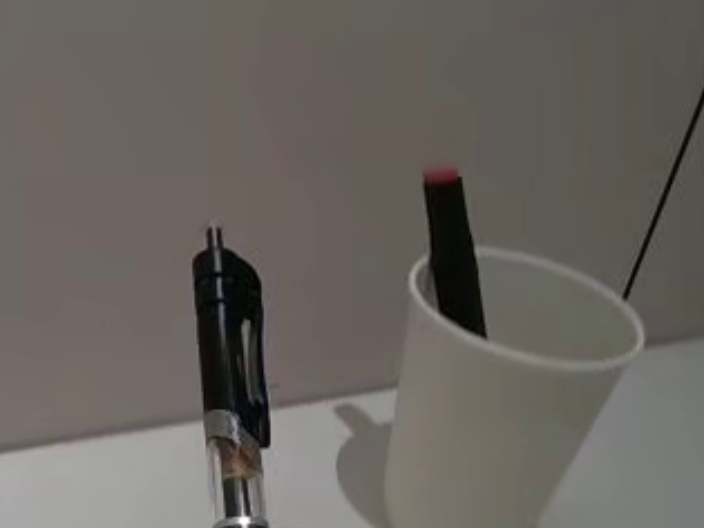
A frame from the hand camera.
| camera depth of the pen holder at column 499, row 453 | 32.9 centimeters |
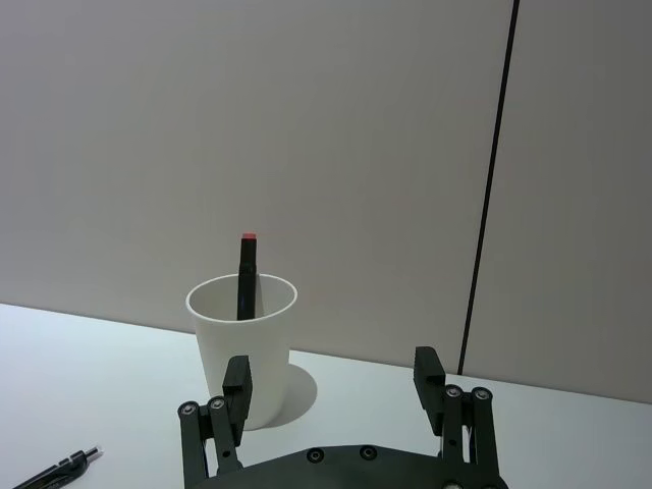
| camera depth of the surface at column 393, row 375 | 40.1 centimeters |
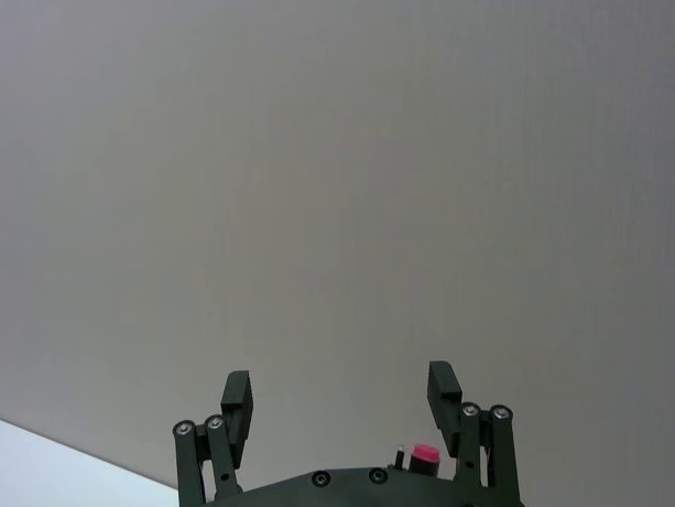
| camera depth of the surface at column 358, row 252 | 26.2 centimeters |
